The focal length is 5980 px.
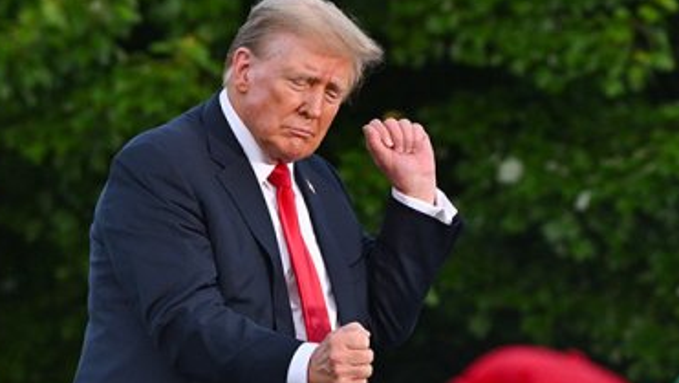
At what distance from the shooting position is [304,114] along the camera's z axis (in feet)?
38.7

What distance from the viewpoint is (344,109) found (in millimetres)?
25927

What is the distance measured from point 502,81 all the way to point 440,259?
46.4ft

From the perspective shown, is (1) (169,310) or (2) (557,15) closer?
(1) (169,310)

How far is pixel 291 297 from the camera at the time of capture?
11.9m

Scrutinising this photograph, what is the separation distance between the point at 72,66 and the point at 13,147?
3.10ft

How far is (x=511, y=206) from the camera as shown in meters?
24.6

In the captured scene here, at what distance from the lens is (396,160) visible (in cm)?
1185

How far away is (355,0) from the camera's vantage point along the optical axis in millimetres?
25403

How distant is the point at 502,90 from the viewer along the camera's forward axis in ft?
84.4

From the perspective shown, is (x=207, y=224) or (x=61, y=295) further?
(x=61, y=295)

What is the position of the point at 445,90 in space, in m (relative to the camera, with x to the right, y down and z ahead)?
(0.47, -0.45, 26.57)

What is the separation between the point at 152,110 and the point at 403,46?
2168mm

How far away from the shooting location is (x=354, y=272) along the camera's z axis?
39.5ft

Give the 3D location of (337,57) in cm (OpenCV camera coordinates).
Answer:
(0, -26, 1184)

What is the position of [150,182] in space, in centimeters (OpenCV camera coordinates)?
(-37, -2, 1171)

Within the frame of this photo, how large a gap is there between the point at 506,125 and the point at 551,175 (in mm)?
1049

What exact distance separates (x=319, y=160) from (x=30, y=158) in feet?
37.7

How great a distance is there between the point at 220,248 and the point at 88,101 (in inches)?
474

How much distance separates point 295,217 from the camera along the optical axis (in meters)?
11.9
